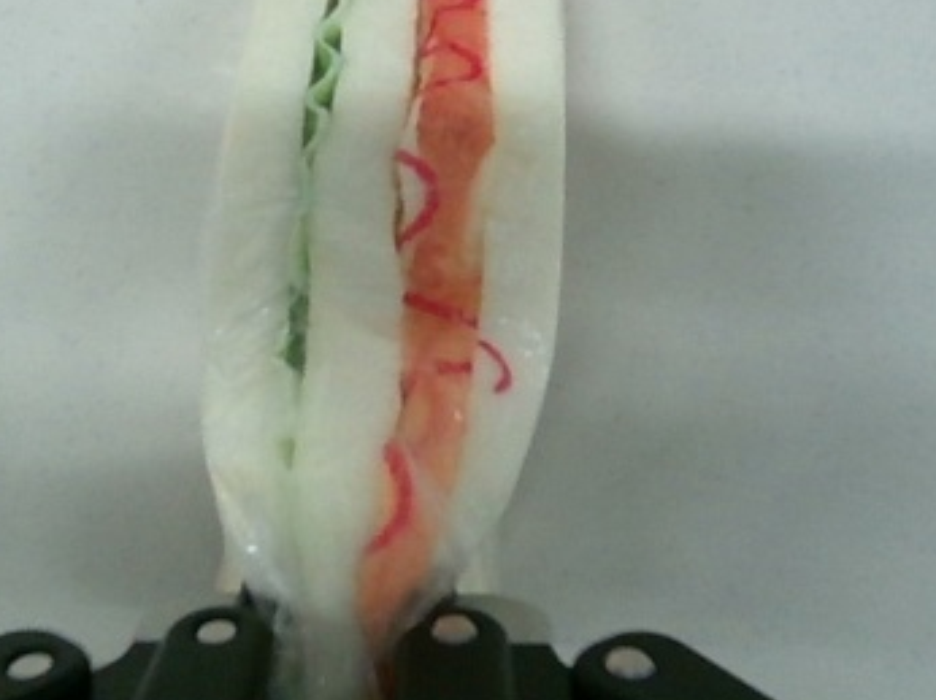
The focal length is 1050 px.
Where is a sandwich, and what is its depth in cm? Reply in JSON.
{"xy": [388, 255], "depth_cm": 14.0}
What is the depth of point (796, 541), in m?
0.220
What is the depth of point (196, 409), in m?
0.209
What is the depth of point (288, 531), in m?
0.129
